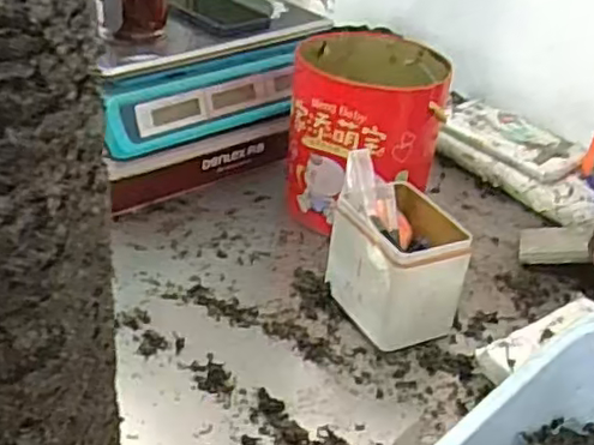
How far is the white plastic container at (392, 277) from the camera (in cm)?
70.6
